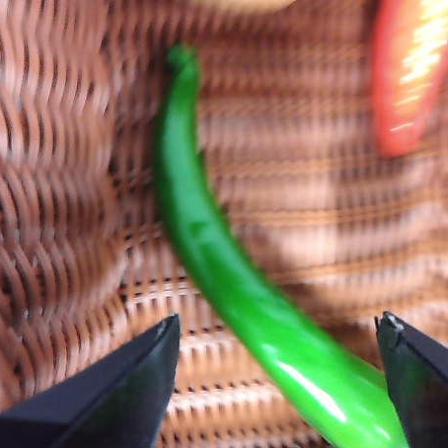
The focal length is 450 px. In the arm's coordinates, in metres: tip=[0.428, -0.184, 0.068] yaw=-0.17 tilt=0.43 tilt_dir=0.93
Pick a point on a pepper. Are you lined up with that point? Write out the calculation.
Pepper: pixel (243, 297)
Spot straight below the gripper: (269, 318)
Offset right in the image: about -0.008 m
Offset up in the image: about 0.007 m
Image right, in the arm's axes = (cos(yaw), sin(yaw)) = (cos(-0.17), sin(-0.17)) = (0.986, -0.169)
Image up, in the arm's axes = (-sin(yaw), cos(yaw)) = (0.169, 0.986)
Move = offset right * image right + offset up * image up = -0.008 * (0.986, -0.169) + 0.007 * (0.169, 0.986) = (-0.007, 0.008) m
New position = tip + move = (0.428, -0.184) + (-0.007, 0.008) = (0.421, -0.176) m
Length of the move = sqrt((-0.007)^2 + 0.008^2) = 0.011 m
Lined up (within 0.02 m)? 0.011 < 0.02, so yes
